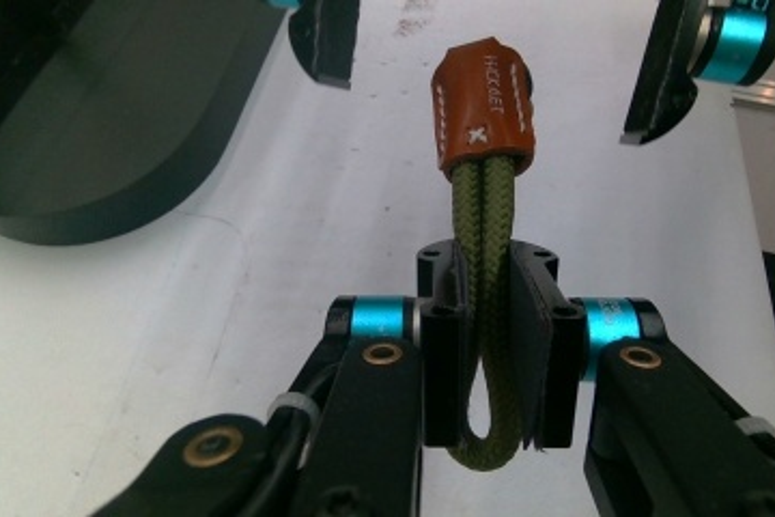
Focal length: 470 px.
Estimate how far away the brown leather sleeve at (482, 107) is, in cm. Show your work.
Real span ≈ 2.0 cm
Opposite edges: (435, 111), (530, 103)
Apparent span = √((530 − 435)² + (111 − 103)²) = 95 px
Distance from the camera = focal length × real span / apparent span = 470 × 2.0 / 95 = 9.9 cm
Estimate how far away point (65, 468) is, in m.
0.194
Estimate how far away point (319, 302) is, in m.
0.229
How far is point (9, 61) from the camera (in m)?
0.285
